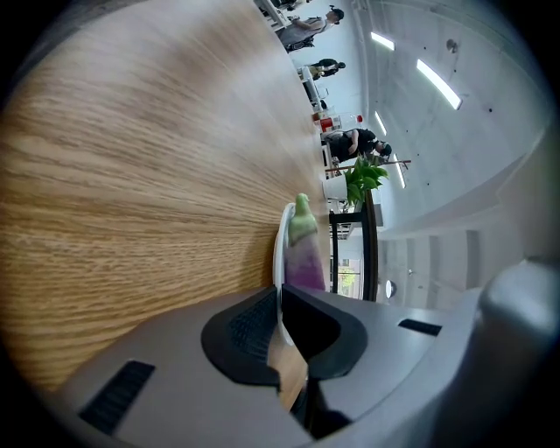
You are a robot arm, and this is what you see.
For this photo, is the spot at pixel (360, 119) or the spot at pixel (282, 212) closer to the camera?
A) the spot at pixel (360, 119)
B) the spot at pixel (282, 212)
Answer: B)
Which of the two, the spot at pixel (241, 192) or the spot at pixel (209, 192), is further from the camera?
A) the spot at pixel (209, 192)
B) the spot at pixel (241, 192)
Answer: B)
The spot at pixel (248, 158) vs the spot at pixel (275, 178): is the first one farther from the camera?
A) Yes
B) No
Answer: B)
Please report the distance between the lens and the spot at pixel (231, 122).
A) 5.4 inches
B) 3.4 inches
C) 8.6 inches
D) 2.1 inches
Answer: B)
